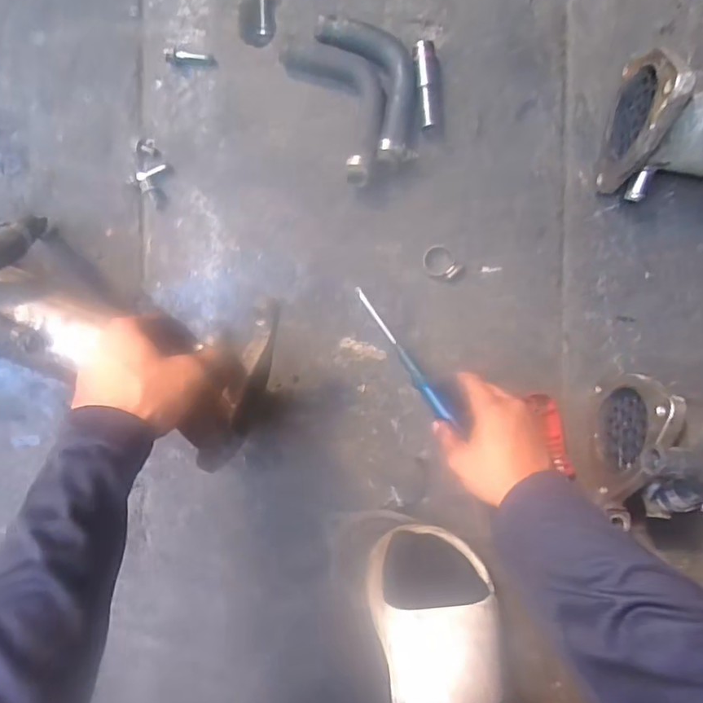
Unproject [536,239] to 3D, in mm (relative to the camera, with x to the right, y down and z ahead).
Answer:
(184, -110, 538)

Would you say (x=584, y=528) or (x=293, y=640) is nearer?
(x=584, y=528)

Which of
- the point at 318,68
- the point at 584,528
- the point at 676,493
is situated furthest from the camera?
the point at 318,68

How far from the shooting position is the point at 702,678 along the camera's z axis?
285 millimetres

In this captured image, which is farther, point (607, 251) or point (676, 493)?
point (607, 251)

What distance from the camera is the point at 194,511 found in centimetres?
52.5

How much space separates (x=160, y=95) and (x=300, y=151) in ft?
0.49

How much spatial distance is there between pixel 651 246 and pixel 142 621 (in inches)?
25.09

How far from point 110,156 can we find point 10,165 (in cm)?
10.1

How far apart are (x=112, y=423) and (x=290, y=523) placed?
0.29 metres

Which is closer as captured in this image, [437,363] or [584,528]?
[584,528]

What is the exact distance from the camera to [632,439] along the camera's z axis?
0.47 metres

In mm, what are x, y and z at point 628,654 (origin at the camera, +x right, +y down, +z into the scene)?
(169, 186, 313)

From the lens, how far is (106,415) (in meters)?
0.29

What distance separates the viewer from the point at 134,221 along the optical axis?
520mm

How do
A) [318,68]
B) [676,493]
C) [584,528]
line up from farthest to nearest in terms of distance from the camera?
[318,68] > [676,493] > [584,528]

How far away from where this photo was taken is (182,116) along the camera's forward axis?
0.52 meters

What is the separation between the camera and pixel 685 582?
0.33 m

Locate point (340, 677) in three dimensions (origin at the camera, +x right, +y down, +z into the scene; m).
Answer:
(-0.012, 0.341, 0.519)

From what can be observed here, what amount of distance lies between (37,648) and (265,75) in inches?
20.02

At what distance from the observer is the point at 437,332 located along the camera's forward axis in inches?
20.85

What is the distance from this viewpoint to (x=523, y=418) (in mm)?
422

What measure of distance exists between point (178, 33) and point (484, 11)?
11.72 inches
